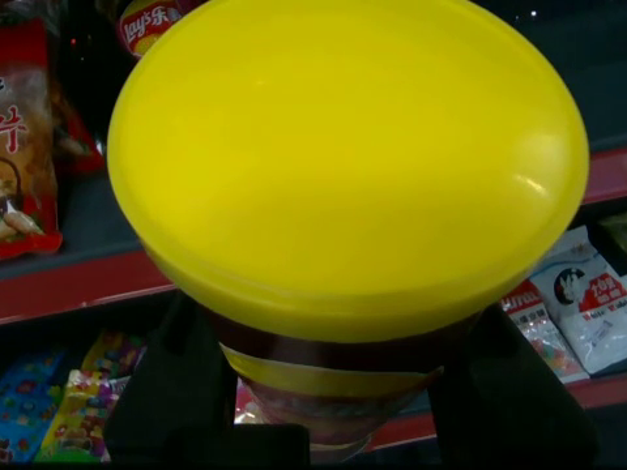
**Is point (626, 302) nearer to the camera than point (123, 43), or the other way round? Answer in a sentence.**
Of point (123, 43) and point (626, 302), the one in front from the camera's view is point (123, 43).

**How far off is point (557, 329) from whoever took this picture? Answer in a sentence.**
Point (557, 329) sits 65.8 cm from the camera.

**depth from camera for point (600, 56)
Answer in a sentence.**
Along the camera's viewing axis, point (600, 56) is 46.7 cm out.

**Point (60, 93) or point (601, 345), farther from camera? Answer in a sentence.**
Checking point (60, 93) against point (601, 345), the farther from the camera turns out to be point (601, 345).

